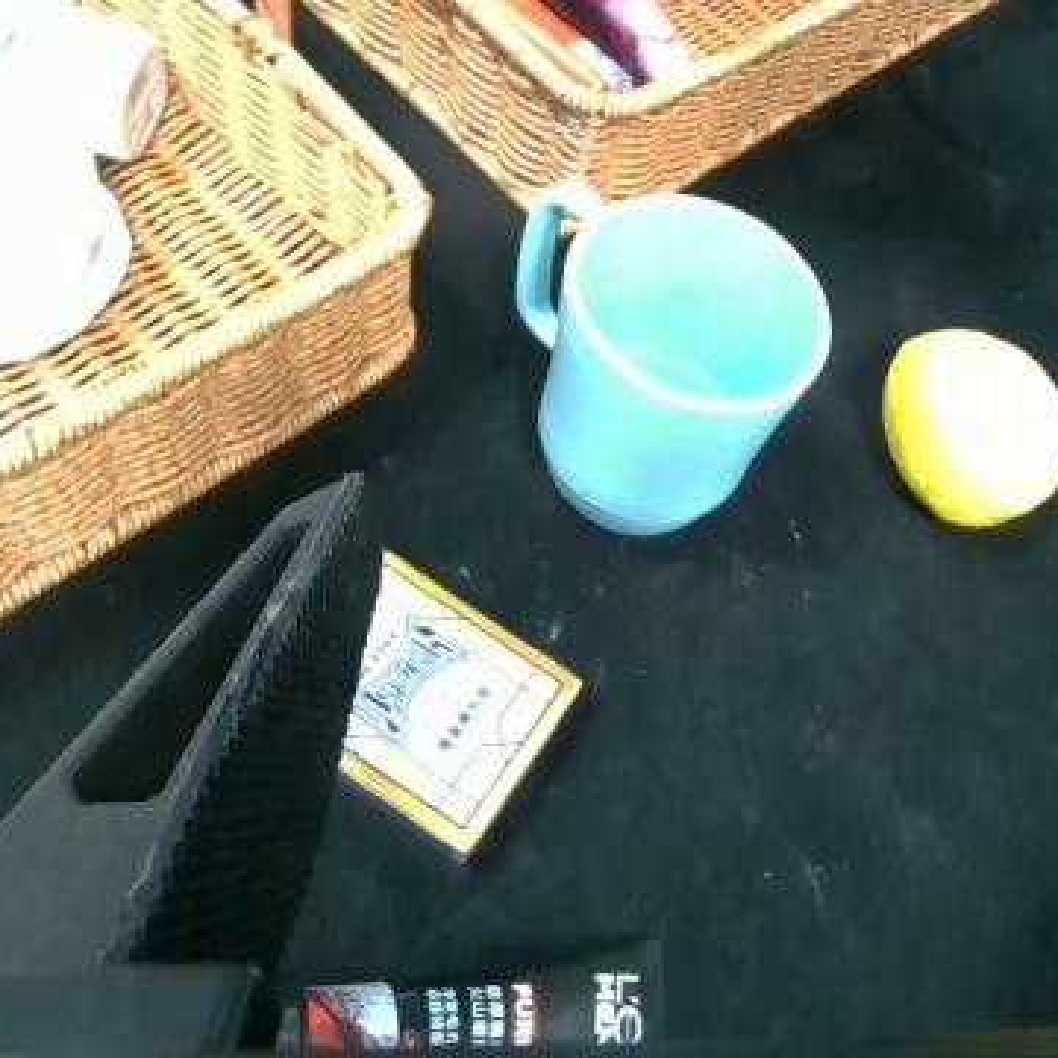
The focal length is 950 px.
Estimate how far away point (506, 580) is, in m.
0.32
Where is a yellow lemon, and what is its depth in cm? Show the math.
Position in the image: (980, 427)
Edge pixels: (978, 330), (978, 527)
Size in pixels = 527 - 330 = 197 px
Real size: about 7.4 cm
Distance from the camera = focal length * real size / size in pixels = 950 * 7.4 / 197 = 35.7 cm
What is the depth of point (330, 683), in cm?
10.2
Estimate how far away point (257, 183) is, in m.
0.36
